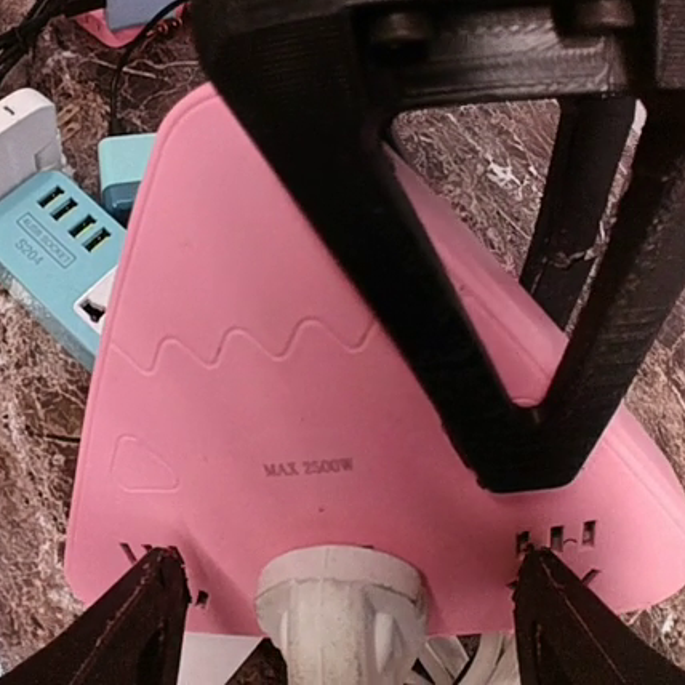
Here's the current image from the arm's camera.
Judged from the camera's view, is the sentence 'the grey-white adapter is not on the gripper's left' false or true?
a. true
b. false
b
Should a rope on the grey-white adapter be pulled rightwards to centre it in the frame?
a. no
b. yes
b
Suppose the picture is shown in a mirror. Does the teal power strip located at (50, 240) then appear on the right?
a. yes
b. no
a
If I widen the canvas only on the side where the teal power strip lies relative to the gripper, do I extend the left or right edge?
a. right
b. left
b
